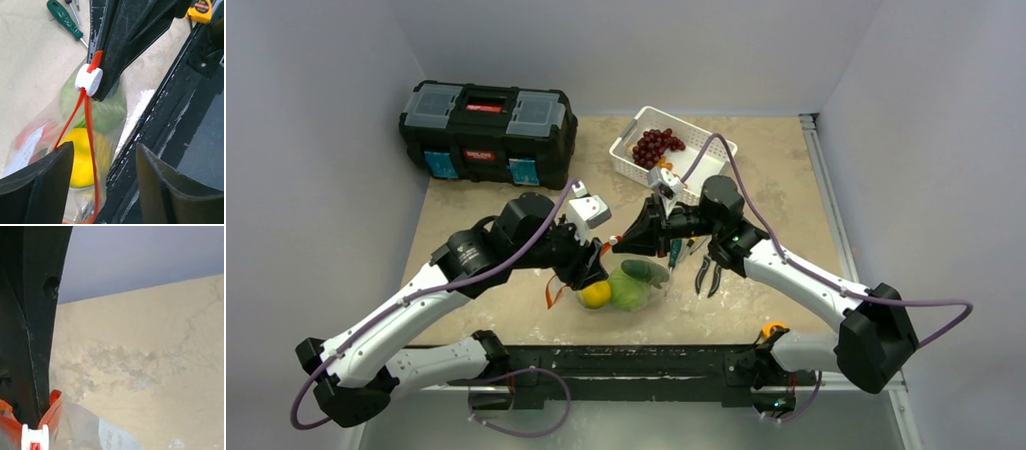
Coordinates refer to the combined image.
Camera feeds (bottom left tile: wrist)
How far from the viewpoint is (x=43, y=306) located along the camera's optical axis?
0.508 ft

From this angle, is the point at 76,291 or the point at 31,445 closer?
the point at 31,445

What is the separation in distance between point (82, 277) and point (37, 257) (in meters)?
0.594

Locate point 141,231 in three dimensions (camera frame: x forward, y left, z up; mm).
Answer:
(681, -44, 175)

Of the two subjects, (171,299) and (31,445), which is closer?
(31,445)

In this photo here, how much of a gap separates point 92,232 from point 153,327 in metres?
0.197

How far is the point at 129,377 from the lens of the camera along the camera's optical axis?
553 mm

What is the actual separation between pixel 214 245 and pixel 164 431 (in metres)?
0.365

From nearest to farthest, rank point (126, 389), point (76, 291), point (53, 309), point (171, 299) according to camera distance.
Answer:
point (53, 309)
point (126, 389)
point (171, 299)
point (76, 291)

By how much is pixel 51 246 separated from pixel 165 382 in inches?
16.27

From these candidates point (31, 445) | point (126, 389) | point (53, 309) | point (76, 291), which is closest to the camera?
point (31, 445)

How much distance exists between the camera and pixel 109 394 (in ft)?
1.751

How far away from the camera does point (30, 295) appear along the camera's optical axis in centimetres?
14.8

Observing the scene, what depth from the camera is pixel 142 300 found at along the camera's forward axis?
2.262 ft

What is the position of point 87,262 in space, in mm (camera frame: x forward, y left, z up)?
(711, 47, 134)

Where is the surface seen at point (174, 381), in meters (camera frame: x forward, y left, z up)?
(0.532, -0.080, -0.059)

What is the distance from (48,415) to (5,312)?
51 mm

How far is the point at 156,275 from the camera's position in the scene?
730 mm

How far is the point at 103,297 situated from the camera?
28.31 inches

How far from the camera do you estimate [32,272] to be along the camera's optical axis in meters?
0.143

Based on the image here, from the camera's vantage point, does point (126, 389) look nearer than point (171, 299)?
Yes

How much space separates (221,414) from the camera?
48.0 centimetres

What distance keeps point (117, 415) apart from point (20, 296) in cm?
37.3
